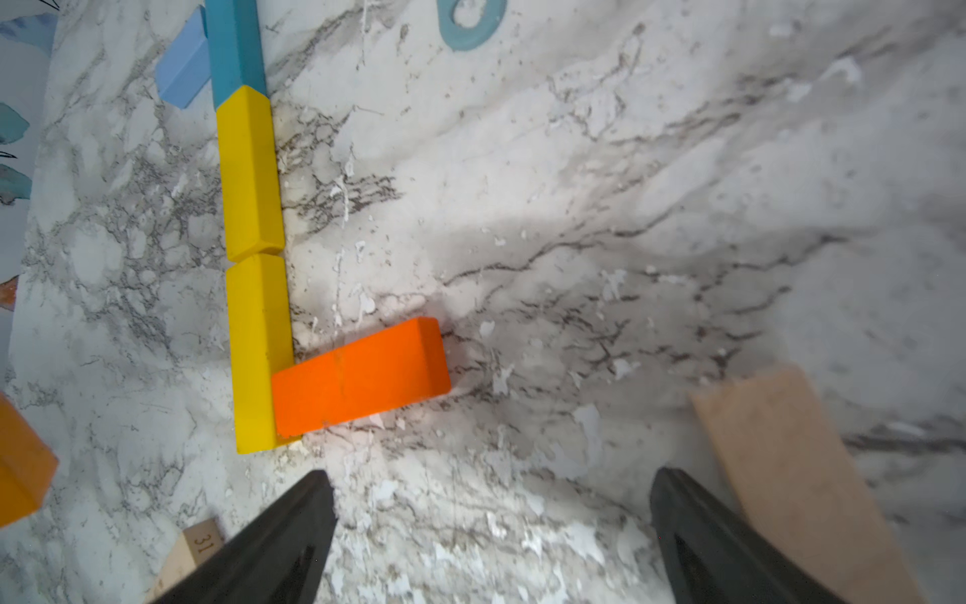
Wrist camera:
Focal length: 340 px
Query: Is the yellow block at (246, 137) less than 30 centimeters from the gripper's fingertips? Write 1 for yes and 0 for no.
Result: 1
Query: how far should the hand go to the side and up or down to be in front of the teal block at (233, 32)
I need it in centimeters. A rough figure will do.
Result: left 15 centimeters, up 13 centimeters
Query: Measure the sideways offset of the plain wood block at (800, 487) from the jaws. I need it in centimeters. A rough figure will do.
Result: right 8 centimeters
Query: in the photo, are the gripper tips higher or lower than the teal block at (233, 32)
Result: lower
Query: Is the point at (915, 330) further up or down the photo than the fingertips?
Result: up
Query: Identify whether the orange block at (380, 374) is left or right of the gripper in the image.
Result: left
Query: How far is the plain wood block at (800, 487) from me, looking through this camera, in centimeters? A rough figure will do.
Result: 8 centimeters
